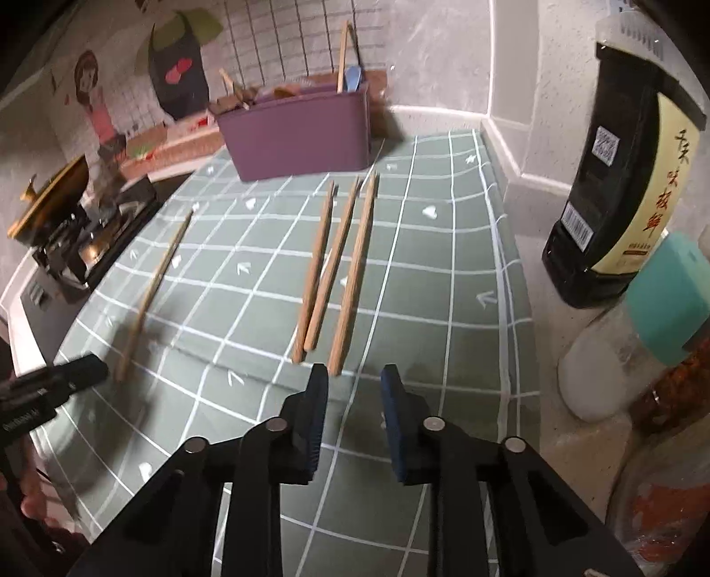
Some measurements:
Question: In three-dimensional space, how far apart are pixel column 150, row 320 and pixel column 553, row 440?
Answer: 0.325 meters

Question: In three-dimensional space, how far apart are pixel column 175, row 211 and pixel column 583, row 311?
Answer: 0.487 meters

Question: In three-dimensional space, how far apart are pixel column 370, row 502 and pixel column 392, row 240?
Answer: 0.192 meters

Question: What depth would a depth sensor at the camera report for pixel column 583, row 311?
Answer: 0.162 meters

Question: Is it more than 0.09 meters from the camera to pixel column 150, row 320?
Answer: yes

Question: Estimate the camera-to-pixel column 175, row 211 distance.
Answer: 0.316 meters

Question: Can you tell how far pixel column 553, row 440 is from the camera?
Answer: 0.114 meters

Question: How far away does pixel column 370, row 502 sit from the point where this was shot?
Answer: 0.111 meters

